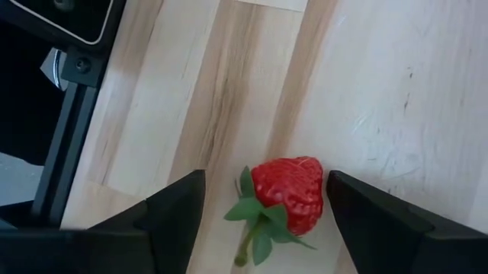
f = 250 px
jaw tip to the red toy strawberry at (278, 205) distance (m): 0.018
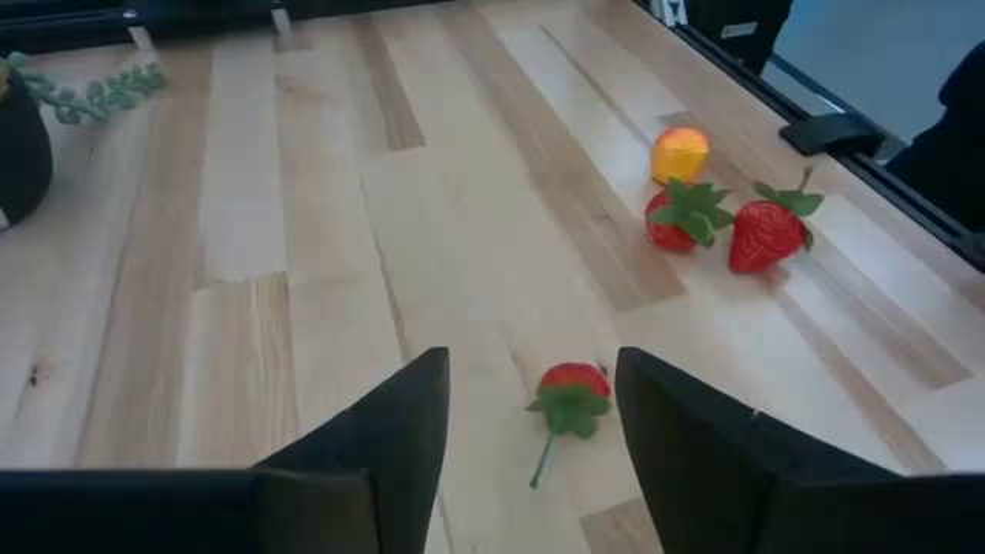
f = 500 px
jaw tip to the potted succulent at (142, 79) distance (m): 0.386
